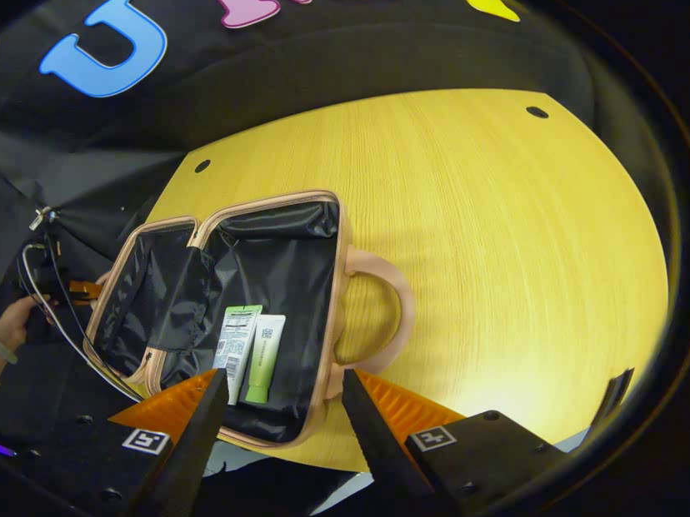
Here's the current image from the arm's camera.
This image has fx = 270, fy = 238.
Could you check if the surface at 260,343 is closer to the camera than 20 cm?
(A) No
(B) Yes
A
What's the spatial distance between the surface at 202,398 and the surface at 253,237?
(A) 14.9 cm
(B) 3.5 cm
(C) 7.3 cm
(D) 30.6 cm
D
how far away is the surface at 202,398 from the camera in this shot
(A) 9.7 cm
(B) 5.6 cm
A
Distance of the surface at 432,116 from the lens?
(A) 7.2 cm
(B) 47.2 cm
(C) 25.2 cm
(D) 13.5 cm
B
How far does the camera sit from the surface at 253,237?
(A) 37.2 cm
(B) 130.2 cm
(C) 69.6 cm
A
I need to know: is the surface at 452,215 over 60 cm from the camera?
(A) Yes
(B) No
B
